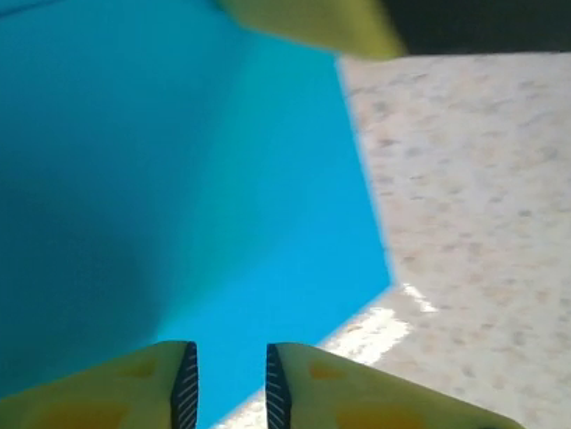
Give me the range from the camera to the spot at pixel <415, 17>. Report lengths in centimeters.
Approx. 7.0 centimeters

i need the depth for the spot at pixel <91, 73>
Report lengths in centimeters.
Approx. 8.9 centimeters

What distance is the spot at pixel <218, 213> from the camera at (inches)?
Approx. 4.4 inches

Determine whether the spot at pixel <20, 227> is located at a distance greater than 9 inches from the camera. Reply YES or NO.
NO

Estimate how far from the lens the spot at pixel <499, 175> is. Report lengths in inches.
Approx. 6.7 inches

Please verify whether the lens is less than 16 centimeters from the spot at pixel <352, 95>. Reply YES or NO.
YES

